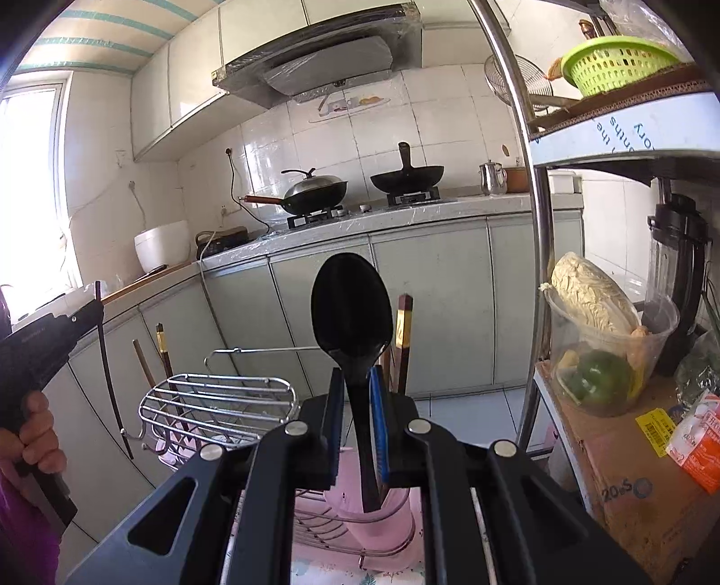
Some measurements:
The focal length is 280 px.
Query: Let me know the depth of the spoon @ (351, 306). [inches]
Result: Approximately 5.0in
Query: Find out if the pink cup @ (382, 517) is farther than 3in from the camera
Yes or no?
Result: Yes
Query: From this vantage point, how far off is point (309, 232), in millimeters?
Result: Approximately 915mm
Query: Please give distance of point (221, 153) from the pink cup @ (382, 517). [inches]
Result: Approximately 74.1in
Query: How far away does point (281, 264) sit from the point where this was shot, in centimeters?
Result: Approximately 98.9cm
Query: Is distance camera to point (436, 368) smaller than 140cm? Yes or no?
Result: Yes
